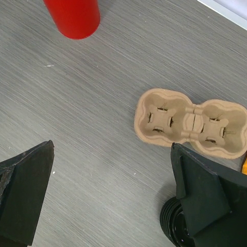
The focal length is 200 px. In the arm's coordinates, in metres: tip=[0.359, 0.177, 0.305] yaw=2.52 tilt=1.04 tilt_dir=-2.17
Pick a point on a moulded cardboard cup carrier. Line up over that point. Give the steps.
Moulded cardboard cup carrier: at (191, 124)
Where the gripper would land: (117, 153)
Error right in the image: about 0.138 m
Error up in the image: about 0.053 m
Image right, in the arm's axes = (cos(yaw), sin(yaw)) = (cos(2.52), sin(2.52)) = (-0.813, 0.582)
Image up, in the arm's axes = (-sin(yaw), cos(yaw)) = (-0.582, -0.813)
Move = error right * image right + error up * image up = 0.138 * (-0.813, 0.582) + 0.053 * (-0.582, -0.813) = (-0.143, 0.037) m
New position = tip + move = (0.359, 0.177) + (-0.143, 0.037) = (0.216, 0.214) m
Distance to move = sqrt((-0.143)^2 + 0.037^2) = 0.148 m
Lined up already (within 0.02 m)? 0.148 >= 0.02, so no
